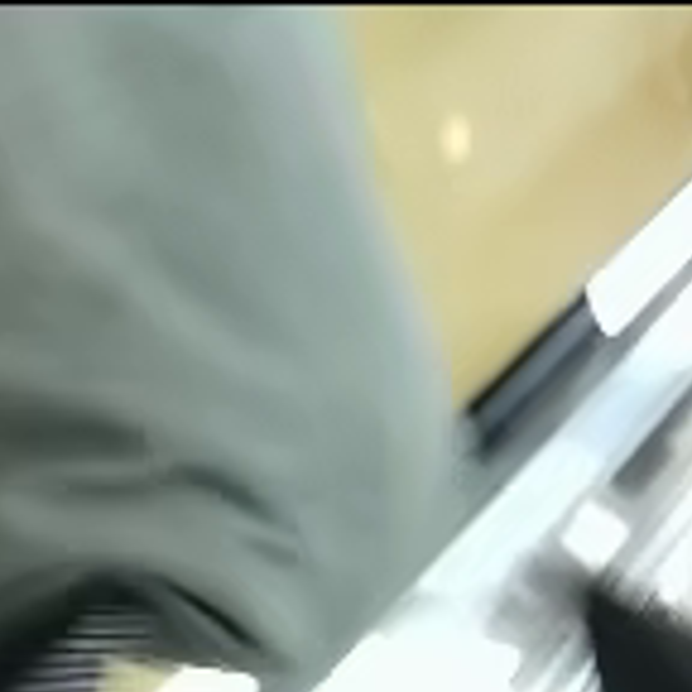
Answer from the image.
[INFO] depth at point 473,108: 45 centimetres
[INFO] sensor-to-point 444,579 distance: 46 centimetres
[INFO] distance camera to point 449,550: 46 centimetres
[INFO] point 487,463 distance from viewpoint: 48 centimetres
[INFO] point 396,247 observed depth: 43 centimetres
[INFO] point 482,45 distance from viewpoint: 45 centimetres
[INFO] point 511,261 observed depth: 48 centimetres
